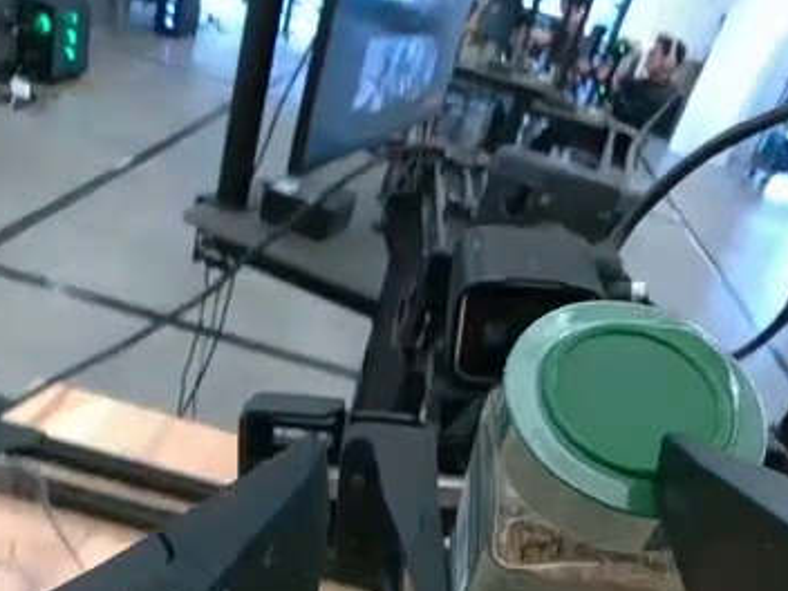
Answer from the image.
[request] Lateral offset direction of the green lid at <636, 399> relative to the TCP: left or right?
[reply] Right.
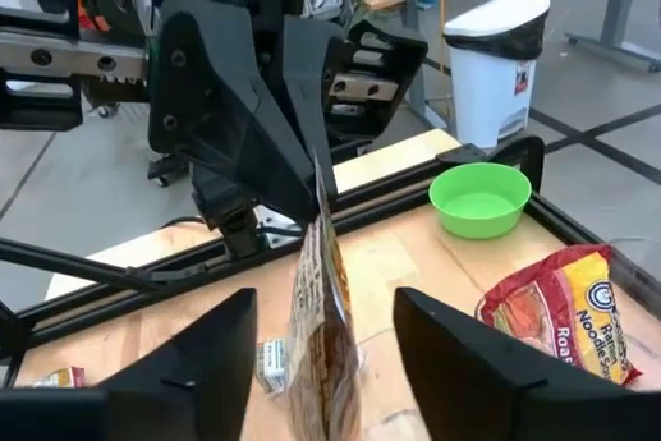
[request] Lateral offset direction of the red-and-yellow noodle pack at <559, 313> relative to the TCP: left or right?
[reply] Right.
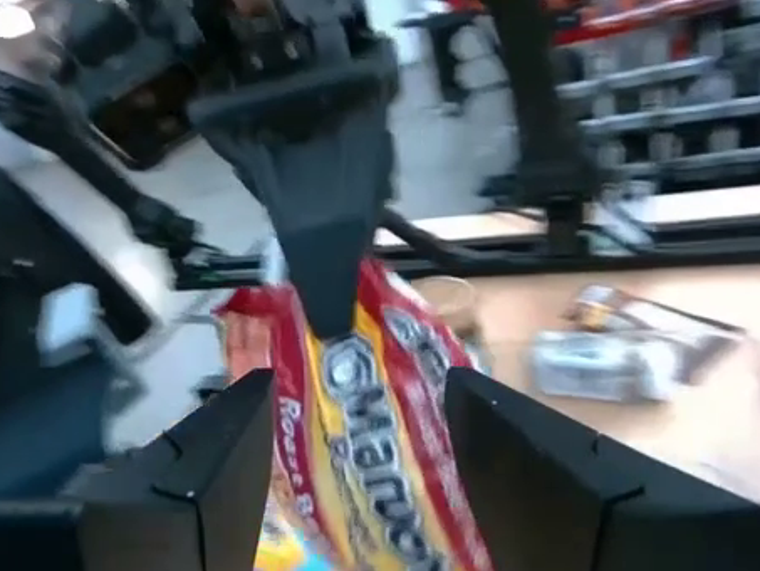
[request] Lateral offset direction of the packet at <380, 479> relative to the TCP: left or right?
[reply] Right.
